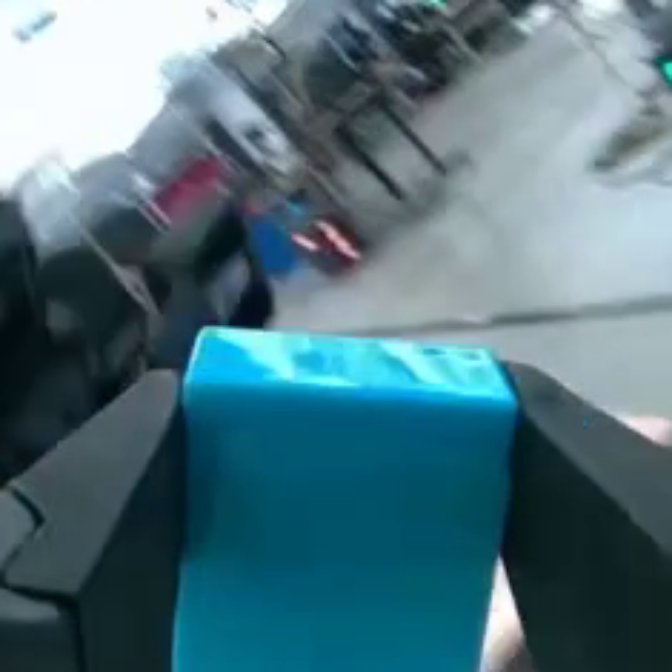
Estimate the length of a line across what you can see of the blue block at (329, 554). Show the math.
True span ~ 3.1 cm
Edges: (186, 549), (495, 561)
Span in pixels = sqrt((495 - 186)**2 + (561 - 549)**2) = 309 px
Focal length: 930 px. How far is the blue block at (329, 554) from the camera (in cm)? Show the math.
Distance = focal length * true span / span in pixels = 930 * 3.1 / 309 = 9.3 cm
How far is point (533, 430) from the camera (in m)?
0.088
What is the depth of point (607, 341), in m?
2.983
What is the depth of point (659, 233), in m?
3.331
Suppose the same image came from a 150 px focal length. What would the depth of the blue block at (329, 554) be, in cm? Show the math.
Distance = focal length * true span / span in pixels = 150 * 3.1 / 309 = 1.5 cm
